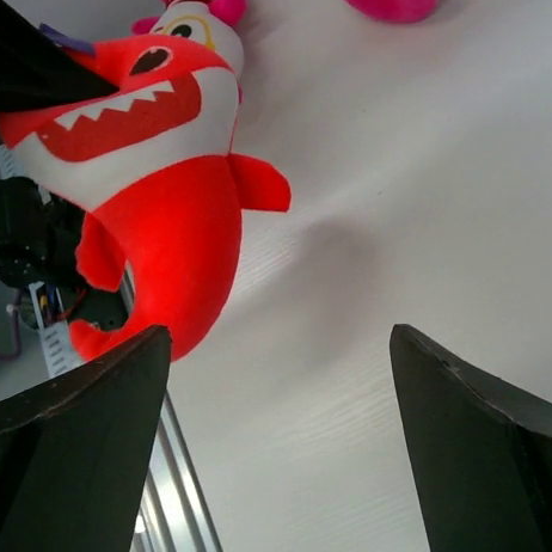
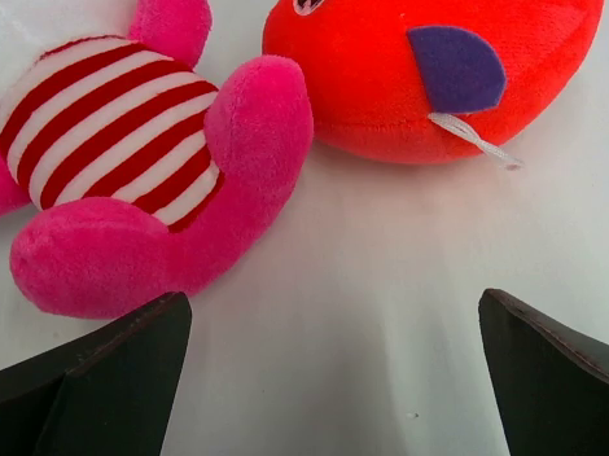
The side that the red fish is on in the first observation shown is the left.
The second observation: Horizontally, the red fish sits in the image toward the right.
